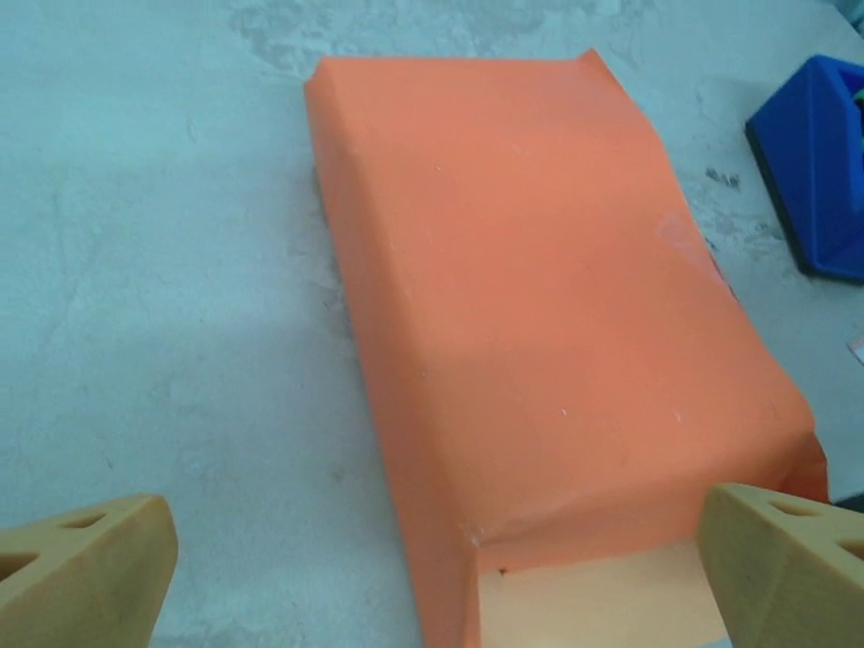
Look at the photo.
tcp to the orange sheet @ (x=569, y=370) along the approach axis, how far
(in millimeters) -> ~85 mm
Estimate the left/right move needed to align the gripper with the orange sheet @ (x=569, y=370). (in millimeters) -> Right by 47 mm
